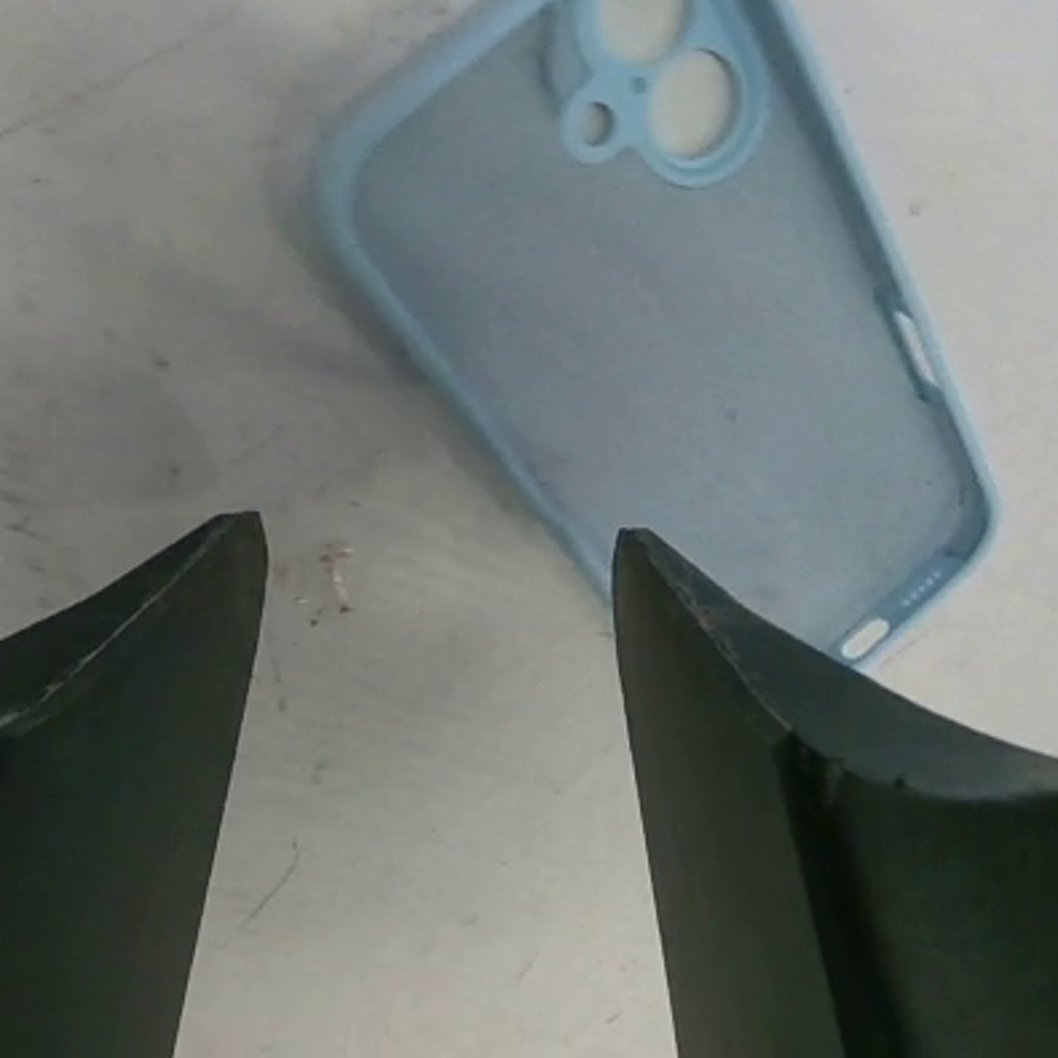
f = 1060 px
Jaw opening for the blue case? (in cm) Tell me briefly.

A grasp on the blue case requires a jaw opening of about 7.9cm.

